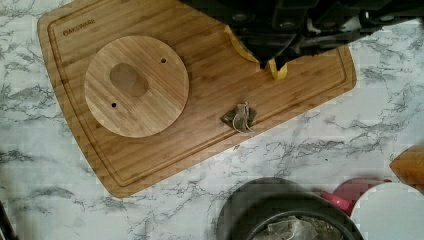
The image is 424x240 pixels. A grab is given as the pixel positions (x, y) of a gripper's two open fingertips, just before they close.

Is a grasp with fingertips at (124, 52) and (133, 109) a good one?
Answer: Yes

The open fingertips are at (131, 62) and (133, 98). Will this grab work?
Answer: Yes

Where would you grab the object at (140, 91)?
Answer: [[116, 97], [142, 64]]

